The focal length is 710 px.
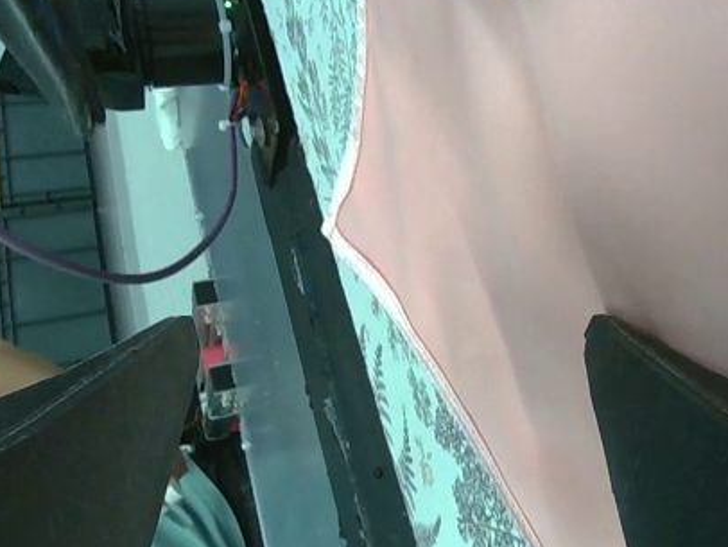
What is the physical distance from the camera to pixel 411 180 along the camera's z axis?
231 millimetres

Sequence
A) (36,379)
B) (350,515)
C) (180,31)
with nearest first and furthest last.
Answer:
(350,515) < (180,31) < (36,379)

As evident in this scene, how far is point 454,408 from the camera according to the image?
0.222 metres

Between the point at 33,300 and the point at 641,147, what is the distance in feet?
7.948

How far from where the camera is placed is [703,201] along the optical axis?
115 millimetres

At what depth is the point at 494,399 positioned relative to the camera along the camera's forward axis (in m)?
0.202

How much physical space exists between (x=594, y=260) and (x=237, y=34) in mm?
337

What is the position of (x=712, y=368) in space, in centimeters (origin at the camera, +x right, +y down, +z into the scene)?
(6.1, 1.7, 12.0)

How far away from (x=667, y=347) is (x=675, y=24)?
0.181 feet

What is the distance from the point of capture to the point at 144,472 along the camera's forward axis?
0.122 m

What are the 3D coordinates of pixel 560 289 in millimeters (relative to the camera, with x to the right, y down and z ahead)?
(45, 4, 161)

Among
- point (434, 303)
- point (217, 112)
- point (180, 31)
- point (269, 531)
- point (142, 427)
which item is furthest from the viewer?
point (269, 531)

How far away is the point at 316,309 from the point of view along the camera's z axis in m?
0.396

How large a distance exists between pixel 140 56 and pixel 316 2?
15.6 cm

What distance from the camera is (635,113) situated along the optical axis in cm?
12.7

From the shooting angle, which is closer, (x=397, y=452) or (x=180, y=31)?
(x=397, y=452)

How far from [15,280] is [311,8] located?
2.265 m

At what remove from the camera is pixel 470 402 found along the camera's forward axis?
217mm

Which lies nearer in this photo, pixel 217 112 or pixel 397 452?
pixel 397 452

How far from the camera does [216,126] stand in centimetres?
66.4

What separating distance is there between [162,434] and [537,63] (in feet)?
0.359

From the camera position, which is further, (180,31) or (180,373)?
(180,31)

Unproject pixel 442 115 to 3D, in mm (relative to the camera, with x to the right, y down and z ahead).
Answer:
(23, -46, 203)
